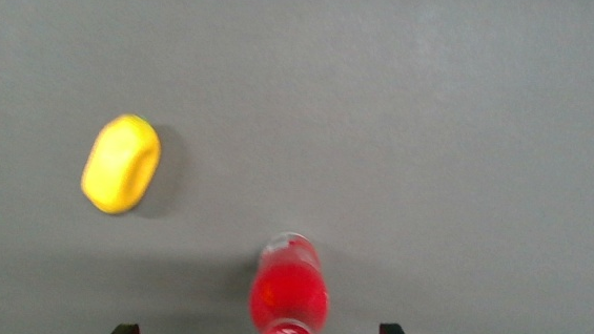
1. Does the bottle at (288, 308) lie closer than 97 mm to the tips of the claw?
Yes.
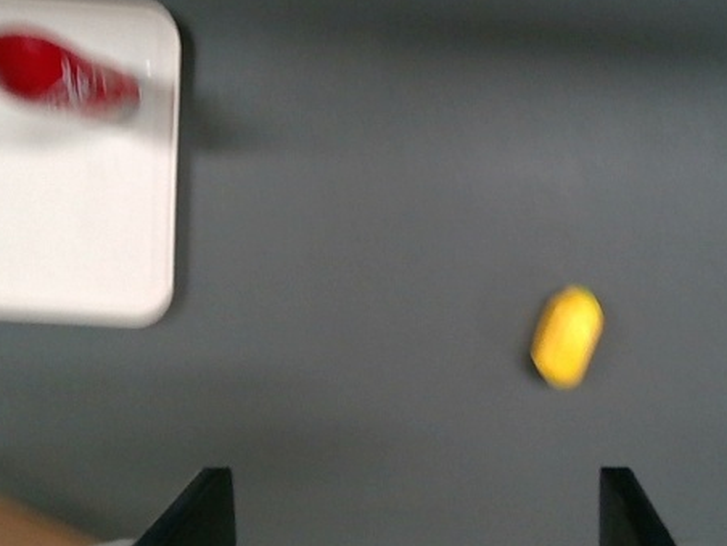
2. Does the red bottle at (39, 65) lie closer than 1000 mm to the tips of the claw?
Yes.
